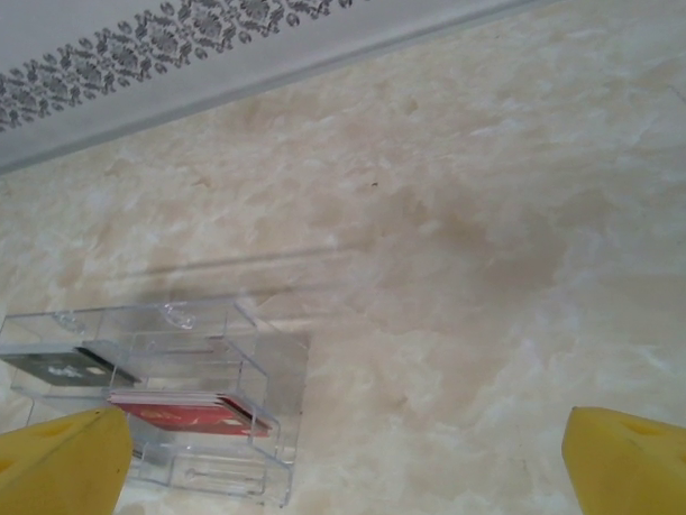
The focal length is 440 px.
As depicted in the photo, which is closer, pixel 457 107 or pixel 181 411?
pixel 181 411

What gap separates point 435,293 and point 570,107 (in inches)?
7.07

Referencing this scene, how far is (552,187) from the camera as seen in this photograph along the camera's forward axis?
0.308 m

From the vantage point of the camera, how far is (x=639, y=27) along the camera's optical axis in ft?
1.129

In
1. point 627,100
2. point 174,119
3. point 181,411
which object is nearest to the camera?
point 181,411

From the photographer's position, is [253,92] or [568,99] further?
[253,92]

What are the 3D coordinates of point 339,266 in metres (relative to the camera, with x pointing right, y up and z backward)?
(-0.003, -0.007, -0.347)

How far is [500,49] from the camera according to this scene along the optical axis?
38.9cm

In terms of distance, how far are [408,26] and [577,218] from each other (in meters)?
0.279

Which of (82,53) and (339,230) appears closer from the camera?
(339,230)

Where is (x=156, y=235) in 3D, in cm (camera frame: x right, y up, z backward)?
(-19.1, 2.3, -45.1)

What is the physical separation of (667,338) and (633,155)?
0.128 meters

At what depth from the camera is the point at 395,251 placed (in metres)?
0.333

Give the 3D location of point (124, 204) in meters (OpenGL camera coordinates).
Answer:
(-0.248, 0.060, -0.500)

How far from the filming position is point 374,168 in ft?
1.248

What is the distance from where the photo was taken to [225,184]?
1.467ft

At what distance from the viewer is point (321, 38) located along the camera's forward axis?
47.7 centimetres

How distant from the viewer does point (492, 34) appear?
0.403 m

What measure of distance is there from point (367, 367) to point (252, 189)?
0.713 feet

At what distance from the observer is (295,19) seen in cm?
46.2

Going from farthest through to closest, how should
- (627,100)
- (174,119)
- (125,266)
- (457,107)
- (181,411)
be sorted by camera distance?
(174,119) > (125,266) > (457,107) > (627,100) > (181,411)

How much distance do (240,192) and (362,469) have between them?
0.277 metres

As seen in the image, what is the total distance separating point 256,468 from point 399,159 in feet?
0.856
